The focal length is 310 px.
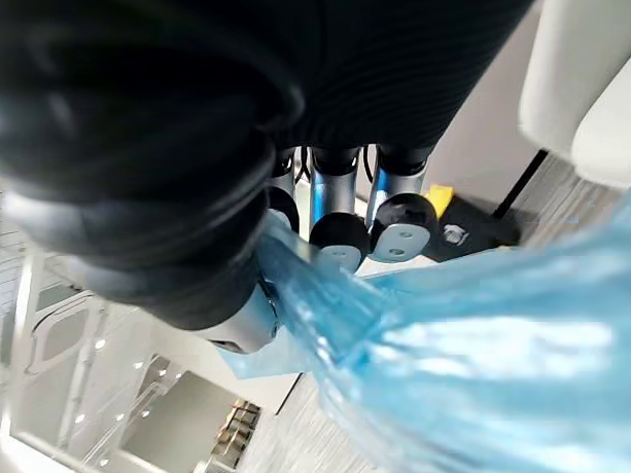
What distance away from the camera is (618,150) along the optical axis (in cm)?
63.8

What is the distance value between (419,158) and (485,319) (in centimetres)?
5.8

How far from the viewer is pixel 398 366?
0.065 metres

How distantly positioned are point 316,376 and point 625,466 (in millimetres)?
71

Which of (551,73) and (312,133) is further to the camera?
(551,73)

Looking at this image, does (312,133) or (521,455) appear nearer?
(521,455)

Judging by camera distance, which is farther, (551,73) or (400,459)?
(551,73)

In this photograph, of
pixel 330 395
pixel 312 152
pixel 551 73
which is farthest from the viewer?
pixel 551 73

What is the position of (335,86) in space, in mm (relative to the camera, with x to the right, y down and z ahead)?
(4, -29, 63)

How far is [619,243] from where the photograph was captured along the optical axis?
0.074 meters

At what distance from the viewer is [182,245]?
59 mm

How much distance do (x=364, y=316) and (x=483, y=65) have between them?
2.42 inches

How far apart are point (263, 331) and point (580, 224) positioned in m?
1.401

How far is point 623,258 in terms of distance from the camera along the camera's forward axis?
0.243 ft

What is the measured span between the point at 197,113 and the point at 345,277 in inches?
2.47

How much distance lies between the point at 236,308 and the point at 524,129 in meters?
1.051

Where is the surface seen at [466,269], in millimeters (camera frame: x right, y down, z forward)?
(49, 11, 101)

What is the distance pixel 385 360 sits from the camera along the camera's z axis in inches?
2.67

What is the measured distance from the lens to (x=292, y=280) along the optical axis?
0.096m

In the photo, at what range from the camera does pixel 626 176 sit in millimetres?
633

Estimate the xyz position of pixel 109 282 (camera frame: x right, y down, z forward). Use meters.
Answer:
(-0.042, 0.009, 0.062)

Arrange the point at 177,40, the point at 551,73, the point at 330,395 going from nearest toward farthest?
the point at 177,40
the point at 330,395
the point at 551,73

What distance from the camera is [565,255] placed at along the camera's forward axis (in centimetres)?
7.9
